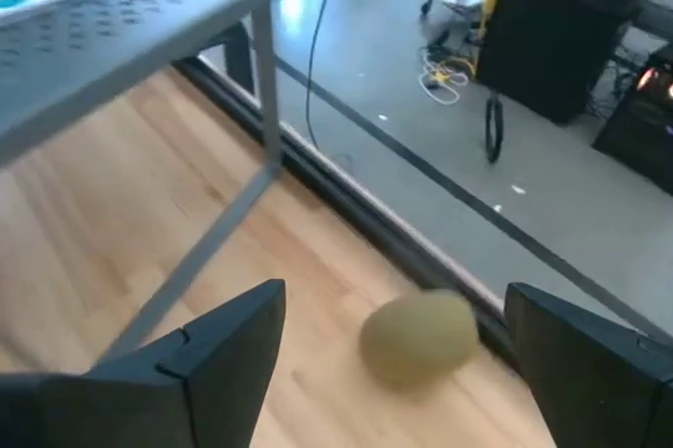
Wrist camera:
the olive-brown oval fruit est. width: 5.2 centimetres.
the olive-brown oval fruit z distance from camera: 22.8 centimetres.
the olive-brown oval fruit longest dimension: 7.3 centimetres.
